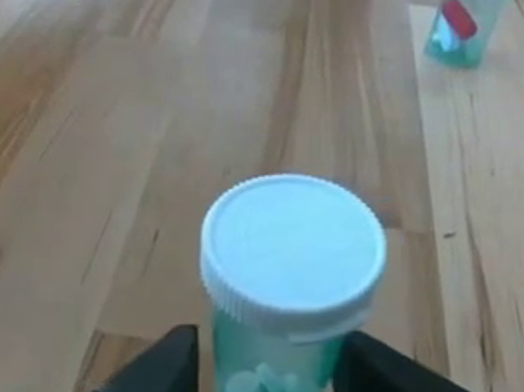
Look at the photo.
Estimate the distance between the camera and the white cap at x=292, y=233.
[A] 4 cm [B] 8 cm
[B]
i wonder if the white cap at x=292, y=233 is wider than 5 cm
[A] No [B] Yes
[A]
